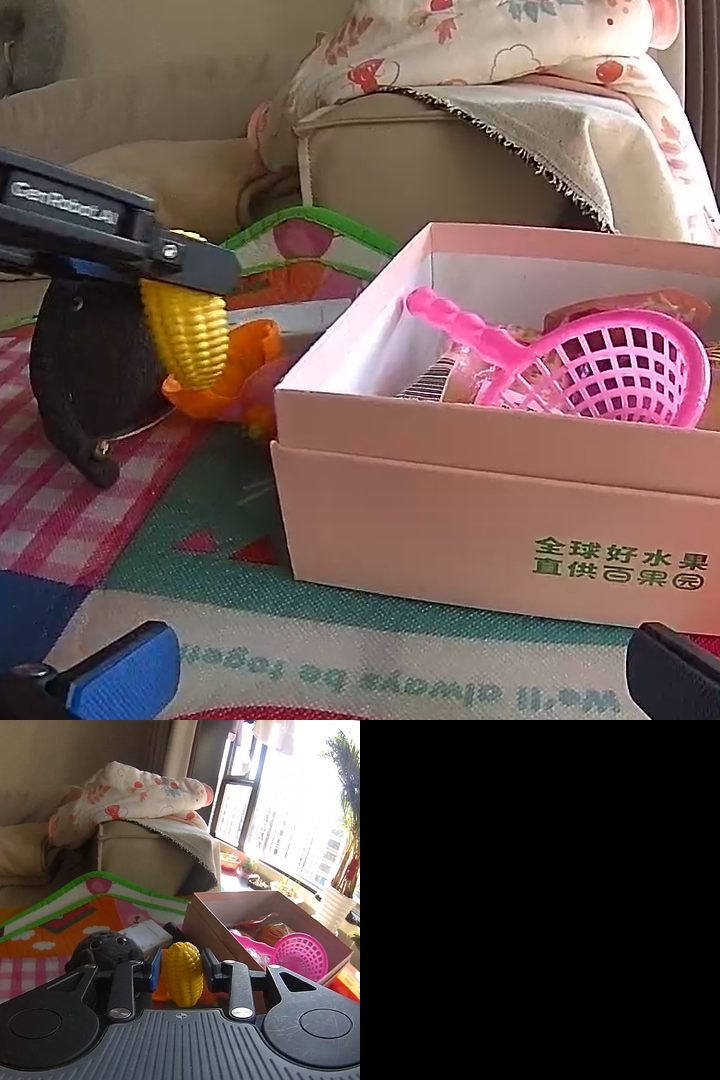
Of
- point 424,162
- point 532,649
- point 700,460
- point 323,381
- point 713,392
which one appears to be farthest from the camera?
point 424,162

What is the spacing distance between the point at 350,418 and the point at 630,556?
0.084 meters

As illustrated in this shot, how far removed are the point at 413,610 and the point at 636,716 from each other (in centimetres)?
7.4

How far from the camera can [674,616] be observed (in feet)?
0.565

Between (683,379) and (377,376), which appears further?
(377,376)

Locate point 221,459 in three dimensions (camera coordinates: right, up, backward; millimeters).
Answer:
(-58, -41, -282)

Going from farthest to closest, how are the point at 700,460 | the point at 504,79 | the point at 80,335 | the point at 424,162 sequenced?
the point at 504,79 → the point at 424,162 → the point at 80,335 → the point at 700,460

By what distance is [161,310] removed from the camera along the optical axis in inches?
9.70

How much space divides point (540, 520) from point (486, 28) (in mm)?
448

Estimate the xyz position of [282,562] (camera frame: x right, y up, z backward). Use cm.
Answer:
(-2.6, -6.7, -22.0)

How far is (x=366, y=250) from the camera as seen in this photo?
0.489 m

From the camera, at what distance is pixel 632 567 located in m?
0.170

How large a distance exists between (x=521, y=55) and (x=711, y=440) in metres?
0.423

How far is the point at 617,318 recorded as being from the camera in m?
0.218

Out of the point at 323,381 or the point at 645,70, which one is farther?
the point at 645,70

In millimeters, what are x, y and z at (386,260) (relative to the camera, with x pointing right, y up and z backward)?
(18, 71, -483)

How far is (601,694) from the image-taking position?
0.160m

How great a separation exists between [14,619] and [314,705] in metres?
0.113

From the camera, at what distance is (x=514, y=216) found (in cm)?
45.6

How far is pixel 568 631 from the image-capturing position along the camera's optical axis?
18.3 cm

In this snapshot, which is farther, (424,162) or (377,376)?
(424,162)

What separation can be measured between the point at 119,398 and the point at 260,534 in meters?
0.091

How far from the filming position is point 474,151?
44.4 centimetres
